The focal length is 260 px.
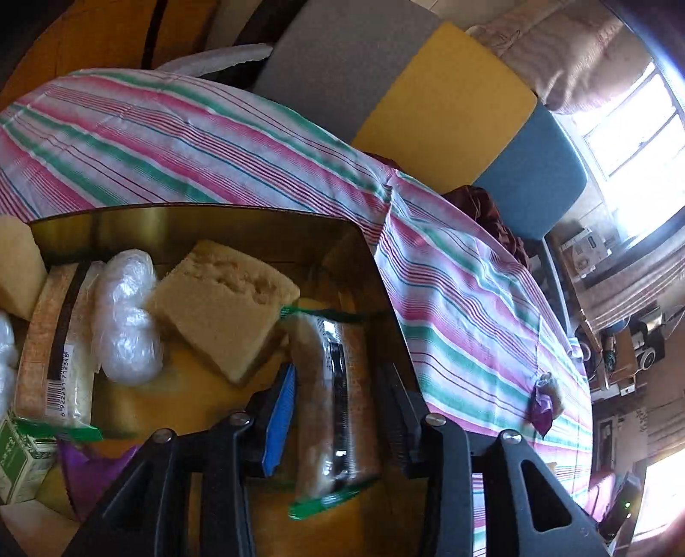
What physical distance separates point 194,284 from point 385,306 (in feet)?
0.334

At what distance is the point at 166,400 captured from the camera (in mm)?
115

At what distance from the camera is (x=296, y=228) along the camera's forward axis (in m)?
0.152

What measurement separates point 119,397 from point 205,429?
0.179 ft

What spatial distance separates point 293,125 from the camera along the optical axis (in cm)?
26.8

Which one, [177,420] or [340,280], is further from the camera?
[340,280]

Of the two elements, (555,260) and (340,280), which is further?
(555,260)

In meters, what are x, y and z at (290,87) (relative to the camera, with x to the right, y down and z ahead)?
(-0.139, -0.637, 0.593)

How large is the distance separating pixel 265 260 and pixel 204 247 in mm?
45

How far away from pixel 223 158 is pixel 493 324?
35.5 centimetres

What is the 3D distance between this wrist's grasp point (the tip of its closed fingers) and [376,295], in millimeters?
47

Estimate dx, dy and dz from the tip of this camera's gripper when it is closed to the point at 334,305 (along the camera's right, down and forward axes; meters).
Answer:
(-0.002, -0.030, 0.049)

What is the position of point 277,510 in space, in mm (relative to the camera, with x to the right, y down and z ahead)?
(-34, 121, 112)

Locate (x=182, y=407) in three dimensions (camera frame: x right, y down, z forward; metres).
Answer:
(-0.085, 0.060, 0.118)

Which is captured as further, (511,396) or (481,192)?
(481,192)

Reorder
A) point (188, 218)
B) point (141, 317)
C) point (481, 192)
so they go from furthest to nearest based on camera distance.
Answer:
point (481, 192) > point (188, 218) > point (141, 317)

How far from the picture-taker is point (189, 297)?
11.3 centimetres

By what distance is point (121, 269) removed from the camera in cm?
9.7

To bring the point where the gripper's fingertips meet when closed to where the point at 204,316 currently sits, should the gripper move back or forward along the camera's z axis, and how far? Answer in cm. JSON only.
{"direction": "back", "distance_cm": 2.0}

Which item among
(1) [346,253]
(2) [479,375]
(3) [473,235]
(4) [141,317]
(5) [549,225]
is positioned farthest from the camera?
(5) [549,225]

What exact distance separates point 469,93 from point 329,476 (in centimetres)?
86.9

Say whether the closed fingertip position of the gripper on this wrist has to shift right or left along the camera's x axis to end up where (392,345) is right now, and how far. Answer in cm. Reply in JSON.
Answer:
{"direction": "right", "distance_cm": 3.0}

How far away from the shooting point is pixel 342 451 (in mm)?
109

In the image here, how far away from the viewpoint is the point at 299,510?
0.313ft

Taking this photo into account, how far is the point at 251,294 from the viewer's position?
0.124m

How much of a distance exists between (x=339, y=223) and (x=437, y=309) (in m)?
0.134

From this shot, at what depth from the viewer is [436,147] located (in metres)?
0.648
